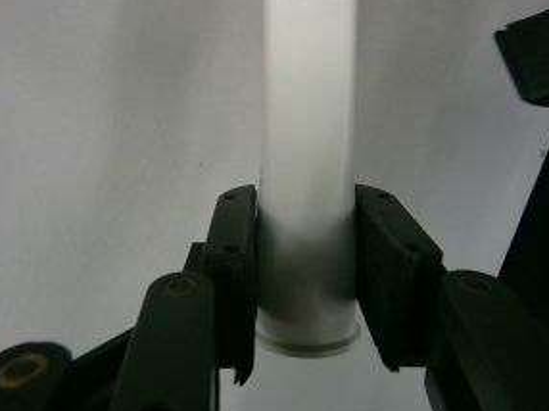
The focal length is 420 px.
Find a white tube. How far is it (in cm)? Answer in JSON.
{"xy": [306, 242], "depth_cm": 8.4}
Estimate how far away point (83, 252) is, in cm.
17.9
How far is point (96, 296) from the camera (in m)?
0.183
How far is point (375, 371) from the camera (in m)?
0.200
